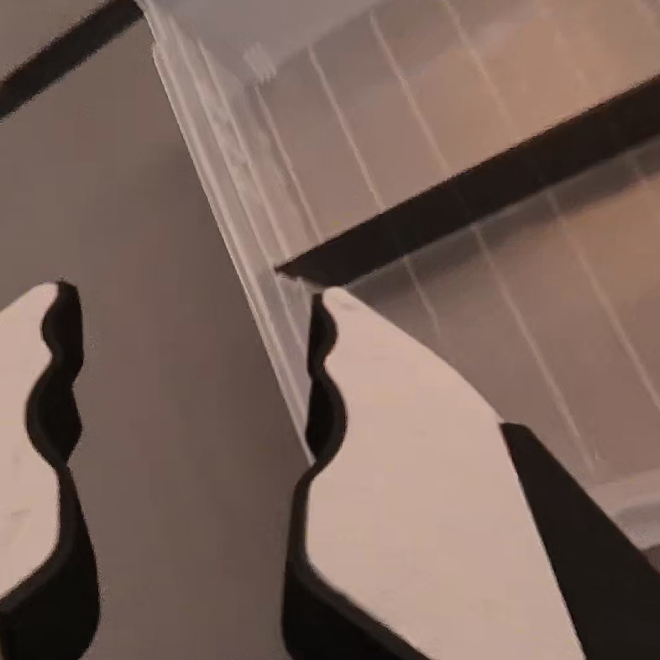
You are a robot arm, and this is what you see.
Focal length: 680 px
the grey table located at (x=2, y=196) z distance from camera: 425 millimetres.
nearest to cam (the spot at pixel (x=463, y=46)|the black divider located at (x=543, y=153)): The black divider located at (x=543, y=153).
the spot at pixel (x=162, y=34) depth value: 300 millimetres.
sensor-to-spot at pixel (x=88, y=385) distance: 395 millimetres.
